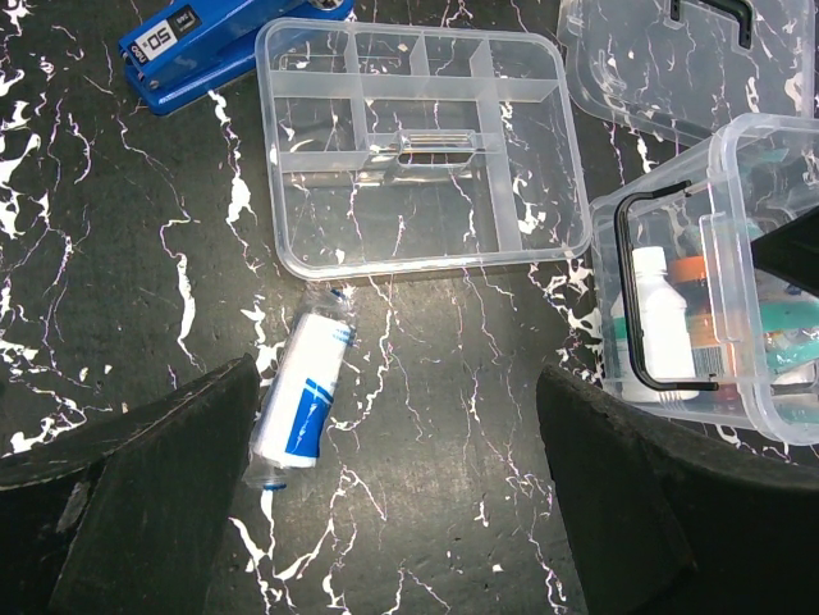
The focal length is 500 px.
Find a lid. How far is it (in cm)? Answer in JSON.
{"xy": [425, 154], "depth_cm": 32.9}
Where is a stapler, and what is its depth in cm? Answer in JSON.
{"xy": [195, 45], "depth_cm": 26.5}
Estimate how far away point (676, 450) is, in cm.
8.3
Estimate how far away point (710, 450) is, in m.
0.084
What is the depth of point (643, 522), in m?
0.083
